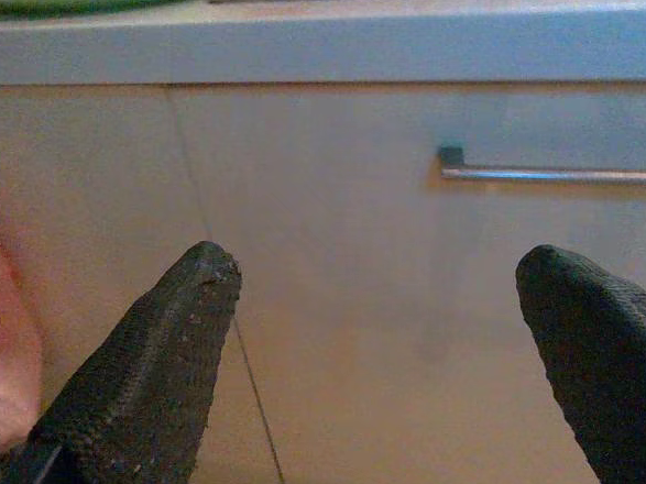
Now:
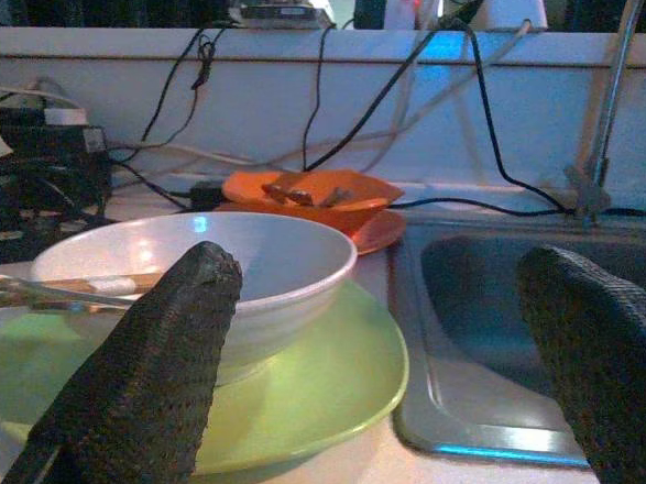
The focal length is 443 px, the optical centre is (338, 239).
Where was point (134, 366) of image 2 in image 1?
on the gripper
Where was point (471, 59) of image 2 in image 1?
out of view
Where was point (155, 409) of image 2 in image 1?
on the gripper
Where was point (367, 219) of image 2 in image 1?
out of view
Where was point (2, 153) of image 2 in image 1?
out of view
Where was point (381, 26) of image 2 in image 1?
out of view
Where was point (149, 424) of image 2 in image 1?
on the gripper
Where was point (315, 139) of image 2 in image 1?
out of view
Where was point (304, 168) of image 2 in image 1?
out of view
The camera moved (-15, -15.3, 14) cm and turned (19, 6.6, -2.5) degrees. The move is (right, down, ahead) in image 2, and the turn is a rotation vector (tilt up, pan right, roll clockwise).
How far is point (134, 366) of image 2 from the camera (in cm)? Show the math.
Same point in image 1: it moves with the camera, so can't triangulate
Estimated depth ≈ 6.1 cm
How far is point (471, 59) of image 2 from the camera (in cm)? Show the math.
Same point in image 1: out of view, so can't triangulate
Estimated depth ≈ 55.2 cm
